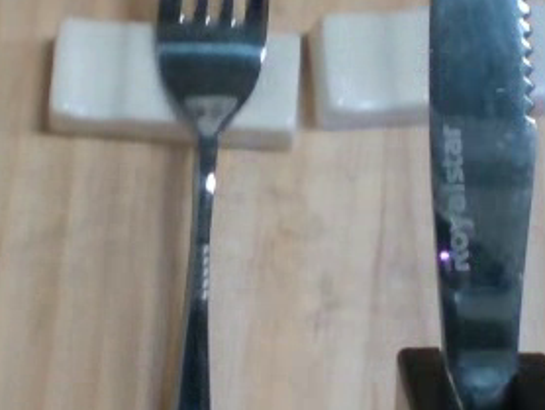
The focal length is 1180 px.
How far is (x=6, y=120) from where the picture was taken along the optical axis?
360 millimetres

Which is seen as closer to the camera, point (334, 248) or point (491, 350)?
point (491, 350)

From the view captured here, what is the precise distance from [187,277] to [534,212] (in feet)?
0.358

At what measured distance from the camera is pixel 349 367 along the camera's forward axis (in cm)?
35.1

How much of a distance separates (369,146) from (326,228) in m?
0.030

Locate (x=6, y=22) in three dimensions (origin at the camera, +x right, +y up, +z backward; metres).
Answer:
(-0.082, 0.056, -0.367)

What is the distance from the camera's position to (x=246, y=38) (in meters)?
0.348

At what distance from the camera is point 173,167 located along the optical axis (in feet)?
1.182

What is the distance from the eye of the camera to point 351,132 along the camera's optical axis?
367 mm

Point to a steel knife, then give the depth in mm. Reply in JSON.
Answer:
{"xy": [477, 89], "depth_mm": 174}

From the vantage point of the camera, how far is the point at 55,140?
1.180 feet

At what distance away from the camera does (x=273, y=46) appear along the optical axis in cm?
35.4

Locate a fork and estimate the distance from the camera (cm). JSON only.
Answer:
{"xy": [202, 128], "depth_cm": 34.6}

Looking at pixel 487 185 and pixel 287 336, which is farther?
pixel 287 336

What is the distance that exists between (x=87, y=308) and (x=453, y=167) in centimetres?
19.5

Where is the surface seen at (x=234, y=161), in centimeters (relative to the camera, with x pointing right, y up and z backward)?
(-1.2, 1.3, -36.2)

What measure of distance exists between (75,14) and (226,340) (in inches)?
4.41

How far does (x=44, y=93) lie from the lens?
1.190 feet

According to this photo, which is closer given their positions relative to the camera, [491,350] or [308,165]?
[491,350]
